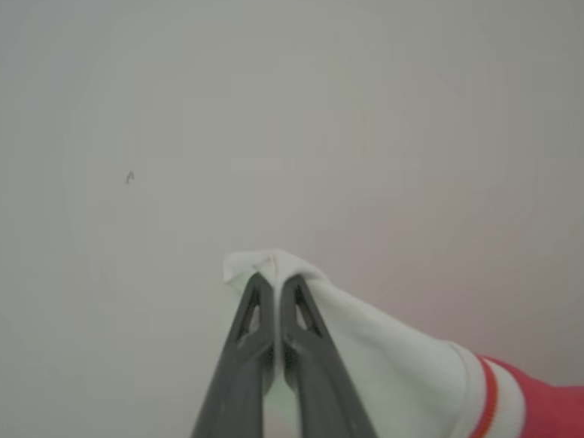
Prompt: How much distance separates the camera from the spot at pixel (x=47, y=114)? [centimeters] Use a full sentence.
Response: The distance between the lens and the spot at pixel (x=47, y=114) is 22.0 centimeters.

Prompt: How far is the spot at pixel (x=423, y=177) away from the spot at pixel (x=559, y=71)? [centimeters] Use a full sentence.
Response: From the spot at pixel (x=423, y=177) to the spot at pixel (x=559, y=71) it is 10.5 centimeters.

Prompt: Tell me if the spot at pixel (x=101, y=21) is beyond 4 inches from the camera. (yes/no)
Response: Yes

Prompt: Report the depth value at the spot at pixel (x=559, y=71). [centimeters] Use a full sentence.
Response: The range from the camera to the spot at pixel (x=559, y=71) is 22.8 centimeters.

